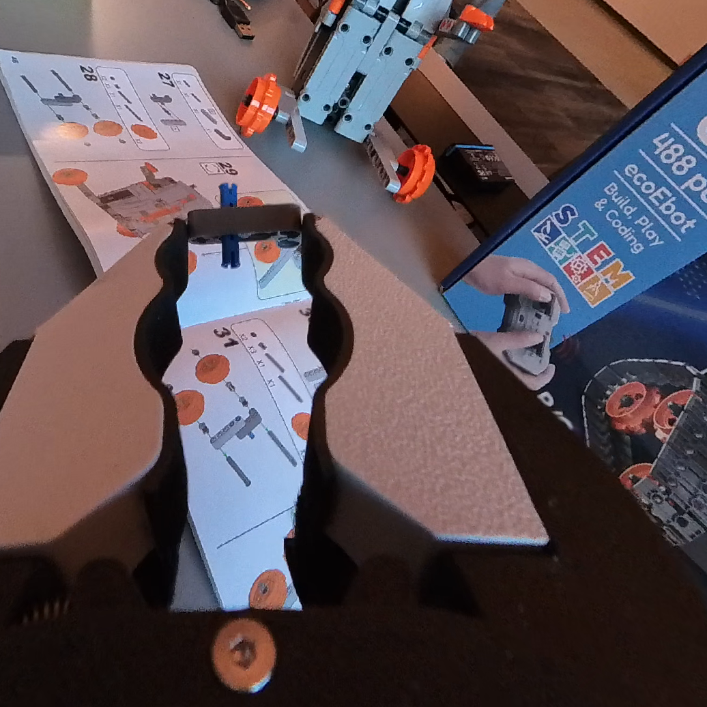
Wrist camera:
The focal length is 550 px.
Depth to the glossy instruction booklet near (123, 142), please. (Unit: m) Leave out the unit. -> 0.25
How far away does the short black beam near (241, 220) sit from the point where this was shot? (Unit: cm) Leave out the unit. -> 14
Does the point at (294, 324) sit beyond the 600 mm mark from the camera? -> no
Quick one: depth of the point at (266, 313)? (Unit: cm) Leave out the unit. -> 25
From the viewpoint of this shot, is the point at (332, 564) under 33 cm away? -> yes
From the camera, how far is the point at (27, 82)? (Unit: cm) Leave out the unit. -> 24
